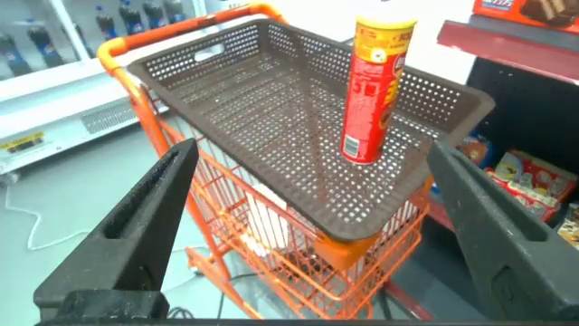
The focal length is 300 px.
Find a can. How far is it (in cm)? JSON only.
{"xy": [381, 37], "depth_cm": 33.2}
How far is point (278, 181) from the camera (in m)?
0.344
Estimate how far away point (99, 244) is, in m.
0.075
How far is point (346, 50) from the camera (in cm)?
57.8
